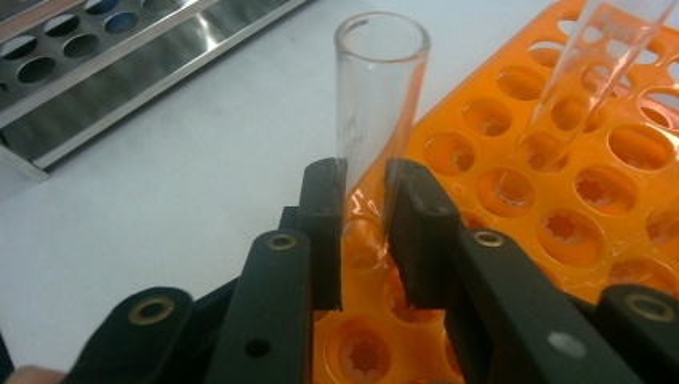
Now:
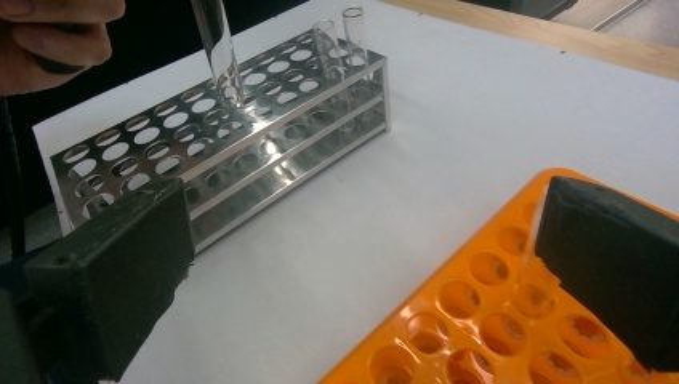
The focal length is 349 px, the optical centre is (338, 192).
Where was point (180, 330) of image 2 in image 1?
[88, 222]
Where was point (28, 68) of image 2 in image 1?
out of view
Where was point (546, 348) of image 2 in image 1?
[562, 206]
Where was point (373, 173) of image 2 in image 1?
[335, 30]
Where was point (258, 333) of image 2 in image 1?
[191, 221]
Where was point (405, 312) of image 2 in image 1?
hidden
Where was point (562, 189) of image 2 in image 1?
on the gripper
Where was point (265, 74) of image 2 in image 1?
out of view
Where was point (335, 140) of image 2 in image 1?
out of view
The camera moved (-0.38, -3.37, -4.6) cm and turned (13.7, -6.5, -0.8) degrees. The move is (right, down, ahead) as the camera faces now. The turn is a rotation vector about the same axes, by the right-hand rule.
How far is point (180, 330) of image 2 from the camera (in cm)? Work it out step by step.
Same point in image 1: (88, 222)
Lens distortion: small
With the camera's turn undone = (88, 222) rotated by (-13.7, 6.5, 0.8) degrees = (133, 301)
Disparity in x = 133 - 180 = -47 px
Pixels from centre = 133 - 338 = -205 px
Depth = (focal length · move right - pixels from centre · move ahead) / disparity = (349 · (-0.38) - (-205) · (-4.6)) / (-47) = (-132.62 - 943) / (-47) = -1075.62 / (-47) = 22.9 cm
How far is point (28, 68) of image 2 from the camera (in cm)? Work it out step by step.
Same point in image 1: out of view, so can't triangulate
Depth by eye ≈ 20.8 cm
